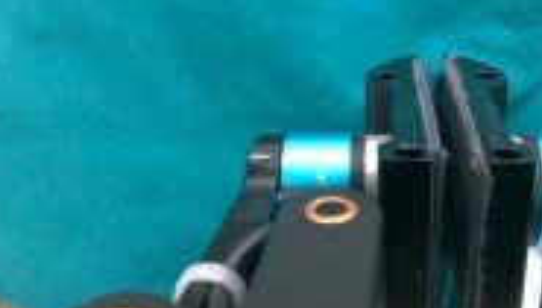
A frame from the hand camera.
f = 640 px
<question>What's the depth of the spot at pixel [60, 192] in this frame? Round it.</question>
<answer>About 5 in.</answer>
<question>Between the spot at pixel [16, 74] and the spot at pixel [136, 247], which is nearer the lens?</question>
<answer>Pretty sure it's the spot at pixel [136, 247].</answer>
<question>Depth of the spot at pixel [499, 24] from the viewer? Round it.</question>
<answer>Estimated at 5 in.</answer>
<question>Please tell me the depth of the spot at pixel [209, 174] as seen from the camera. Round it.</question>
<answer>Looks like 5 in.</answer>
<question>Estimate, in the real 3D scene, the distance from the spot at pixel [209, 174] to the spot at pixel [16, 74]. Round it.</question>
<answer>It comes to 2 in.</answer>
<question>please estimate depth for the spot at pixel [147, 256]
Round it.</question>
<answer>The camera is 4 in from the spot at pixel [147, 256].</answer>
